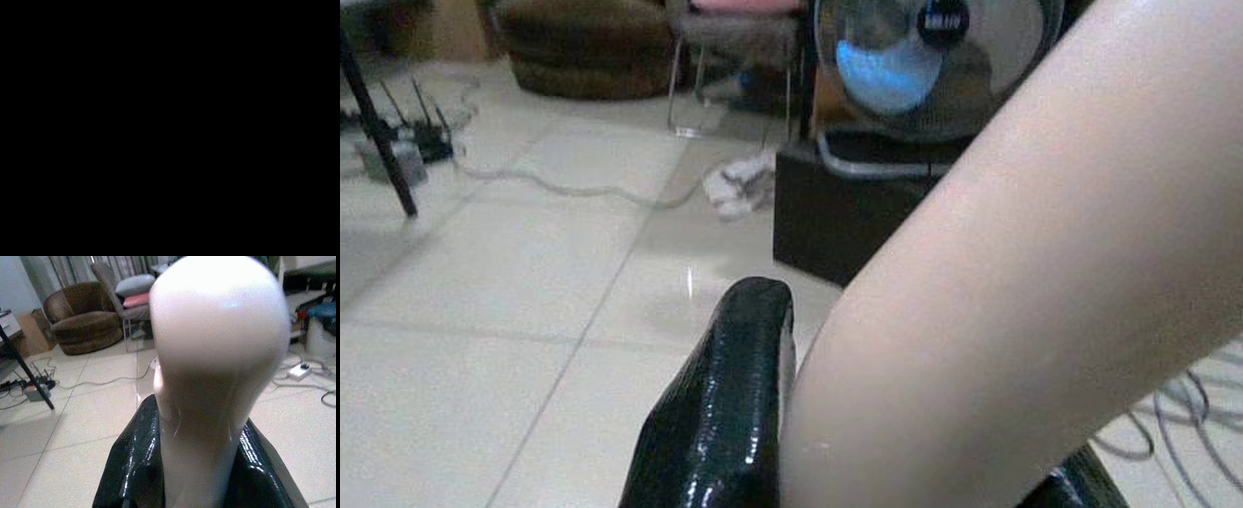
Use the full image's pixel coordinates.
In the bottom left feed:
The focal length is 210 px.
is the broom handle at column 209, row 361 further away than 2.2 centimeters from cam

yes

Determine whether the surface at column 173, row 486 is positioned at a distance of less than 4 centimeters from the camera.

no

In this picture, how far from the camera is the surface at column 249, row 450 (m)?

0.060

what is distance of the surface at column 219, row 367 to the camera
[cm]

5.1

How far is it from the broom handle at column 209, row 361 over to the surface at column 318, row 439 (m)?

0.999

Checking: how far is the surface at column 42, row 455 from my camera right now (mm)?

1050

